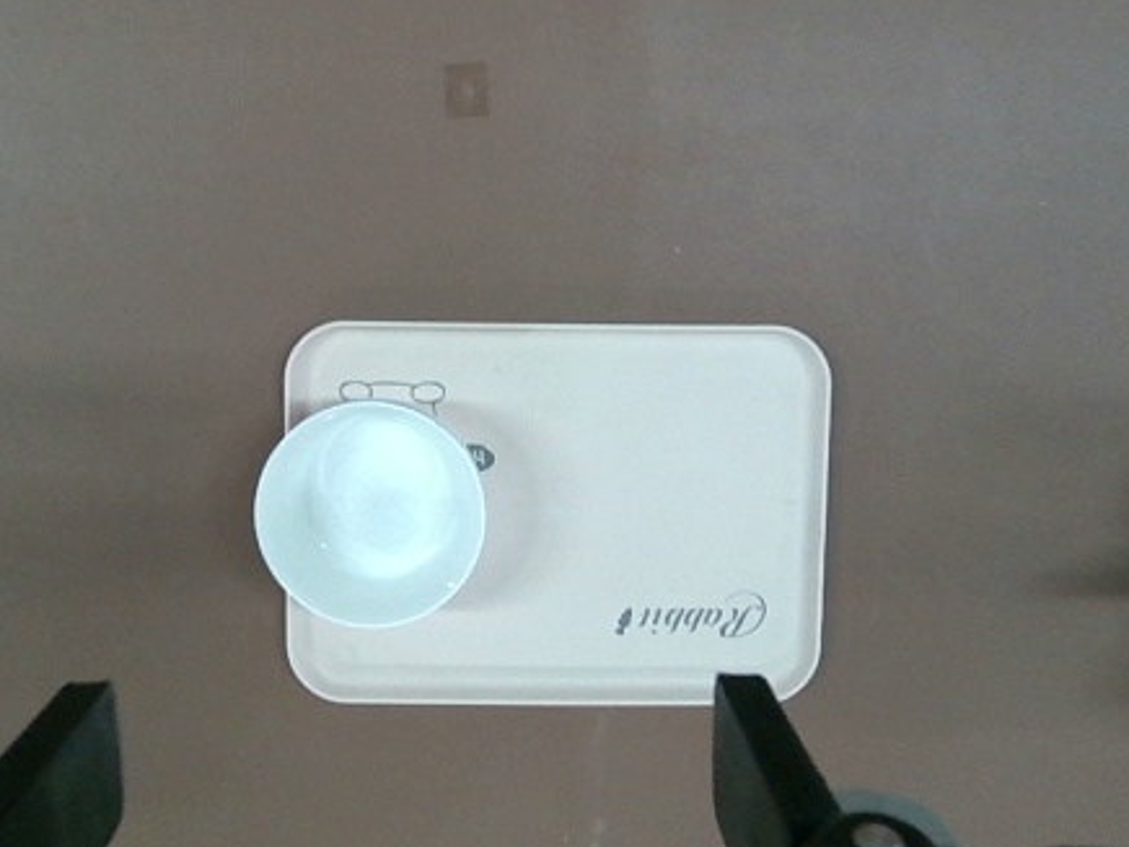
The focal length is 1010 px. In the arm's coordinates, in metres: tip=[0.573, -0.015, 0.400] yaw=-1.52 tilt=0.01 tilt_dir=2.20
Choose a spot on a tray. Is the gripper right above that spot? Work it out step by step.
Tray: pixel (651, 459)
Where the gripper would land: (475, 359)
Gap right in the image ≈ 0.099 m
Gap up in the image ≈ -0.060 m
Image right, in the arm's axes = (cos(yaw), sin(yaw)) = (cos(-1.52), sin(-1.52)) = (0.051, -0.999)
Image up, in the arm's axes = (-sin(yaw), cos(yaw)) = (0.999, 0.051)
Move = gap right × image right + gap up × image up = 0.099 × (0.051, -0.999) + (-0.060) × (0.999, 0.051) = (-0.055, -0.102) m
Goal = tip + move = (0.573, -0.015) + (-0.055, -0.102) = (0.518, -0.117) m
Length of the move = √((-0.055)² + (-0.102)²) = 0.116 m
Lined up (within 0.02 m)? 0.116 ≥ 0.02, so no
